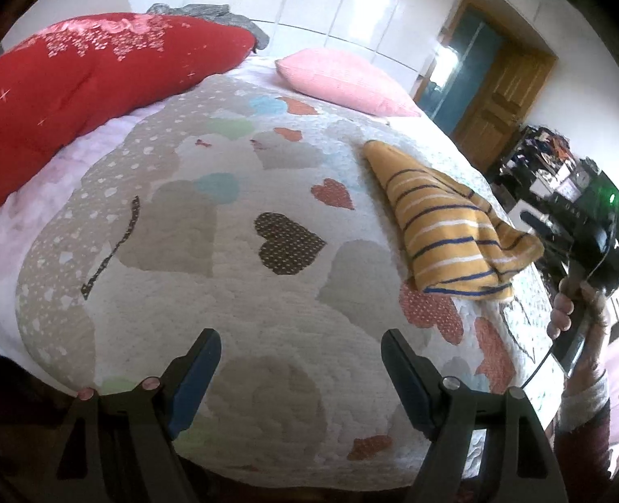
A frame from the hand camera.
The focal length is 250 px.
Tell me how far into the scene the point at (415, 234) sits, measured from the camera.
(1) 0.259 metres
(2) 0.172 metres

1

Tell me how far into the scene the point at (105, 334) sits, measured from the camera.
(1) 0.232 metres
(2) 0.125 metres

2

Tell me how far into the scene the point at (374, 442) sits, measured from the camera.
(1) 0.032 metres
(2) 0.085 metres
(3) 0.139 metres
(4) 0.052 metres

3

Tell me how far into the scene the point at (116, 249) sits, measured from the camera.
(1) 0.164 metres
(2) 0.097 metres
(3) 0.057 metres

1

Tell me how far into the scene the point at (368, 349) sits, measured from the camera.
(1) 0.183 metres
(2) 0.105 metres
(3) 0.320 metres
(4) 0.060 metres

1

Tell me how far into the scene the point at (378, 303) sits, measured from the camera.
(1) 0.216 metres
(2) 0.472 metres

1

